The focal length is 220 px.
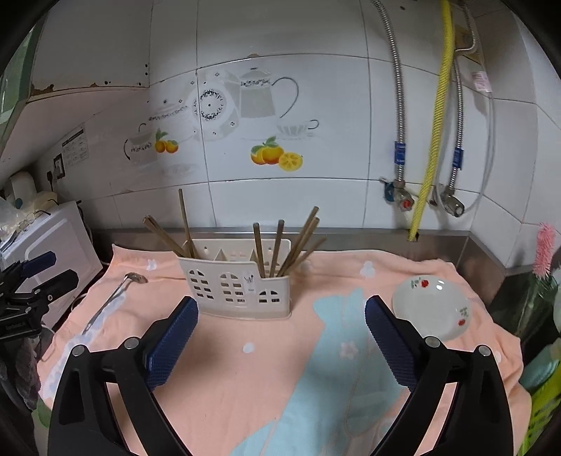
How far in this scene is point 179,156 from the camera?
407 mm

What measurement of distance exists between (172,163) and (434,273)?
0.644 meters

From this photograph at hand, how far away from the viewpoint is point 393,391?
23.5cm

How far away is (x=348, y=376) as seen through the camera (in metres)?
0.278

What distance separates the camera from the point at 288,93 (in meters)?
0.328

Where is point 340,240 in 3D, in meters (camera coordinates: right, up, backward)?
(0.127, -0.003, -0.444)

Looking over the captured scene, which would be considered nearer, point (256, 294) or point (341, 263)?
point (256, 294)

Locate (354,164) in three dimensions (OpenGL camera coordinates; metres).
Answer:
(0.145, 0.143, -0.383)

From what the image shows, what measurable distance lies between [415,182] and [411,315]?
27.2cm

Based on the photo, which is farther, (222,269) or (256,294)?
(256,294)

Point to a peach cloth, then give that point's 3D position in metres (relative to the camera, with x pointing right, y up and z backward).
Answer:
[245,368], at (-0.055, -0.211, -0.302)

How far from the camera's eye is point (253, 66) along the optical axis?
0.302 m

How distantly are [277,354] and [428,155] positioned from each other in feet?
1.558

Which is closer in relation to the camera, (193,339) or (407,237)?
(193,339)

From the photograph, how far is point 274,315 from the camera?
38.9 centimetres

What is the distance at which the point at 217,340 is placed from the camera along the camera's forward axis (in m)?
0.352

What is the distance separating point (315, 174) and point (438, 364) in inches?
15.42

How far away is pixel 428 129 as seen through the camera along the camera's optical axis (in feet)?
1.020
